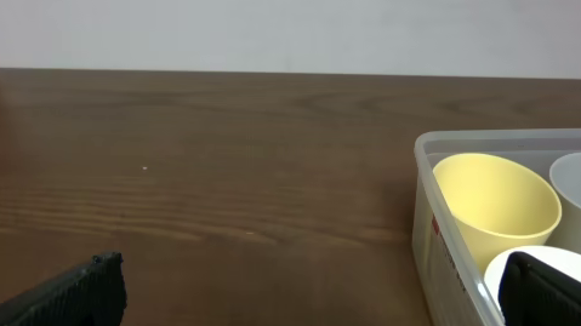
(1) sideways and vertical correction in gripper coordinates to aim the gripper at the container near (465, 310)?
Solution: right 0.073 metres; down 0.081 metres
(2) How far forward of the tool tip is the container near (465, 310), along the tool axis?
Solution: 0.056 metres
